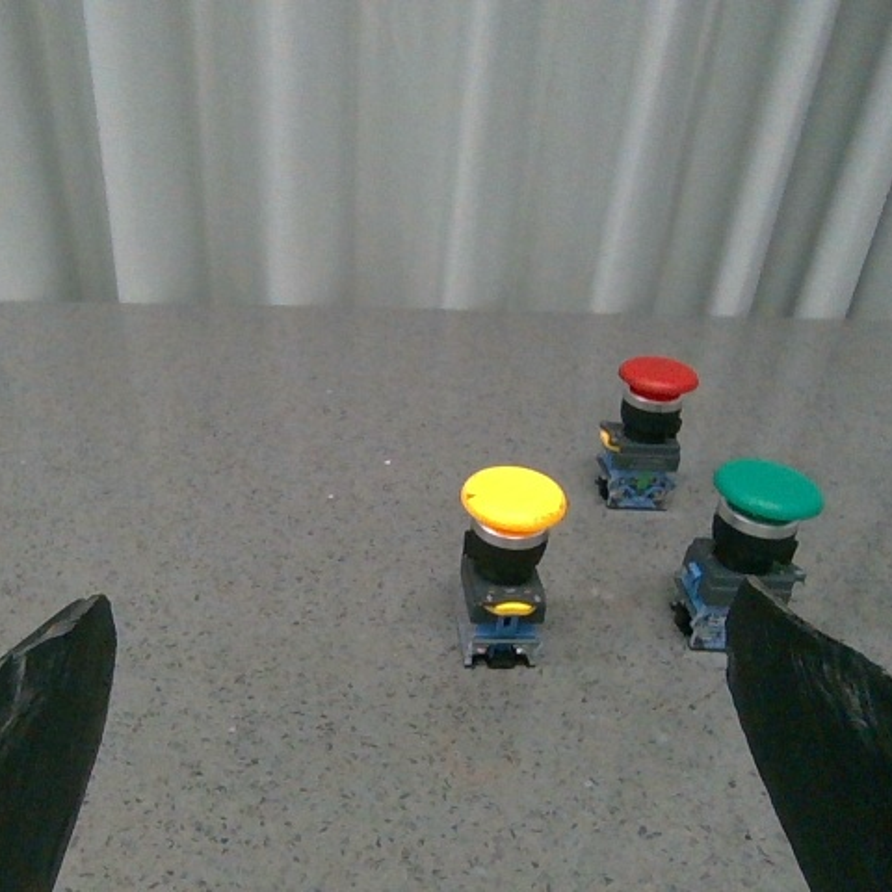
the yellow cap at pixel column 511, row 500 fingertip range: 18.2 centimetres.
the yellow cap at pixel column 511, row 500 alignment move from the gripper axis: Right by 5.5 centimetres and down by 8.2 centimetres.
